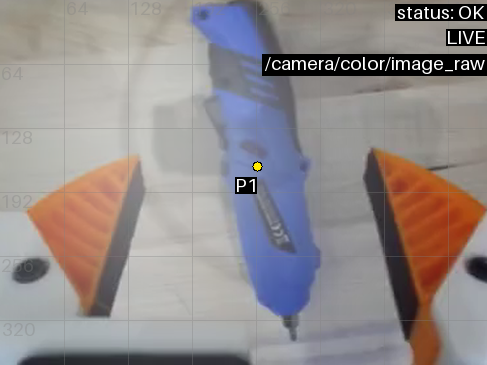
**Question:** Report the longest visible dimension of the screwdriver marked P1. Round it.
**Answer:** I make the screwdriver marked P1 about 20 cm.

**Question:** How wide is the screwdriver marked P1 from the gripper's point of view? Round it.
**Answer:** About 5 cm.

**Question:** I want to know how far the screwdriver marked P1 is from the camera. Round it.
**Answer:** Looks like 29 cm.

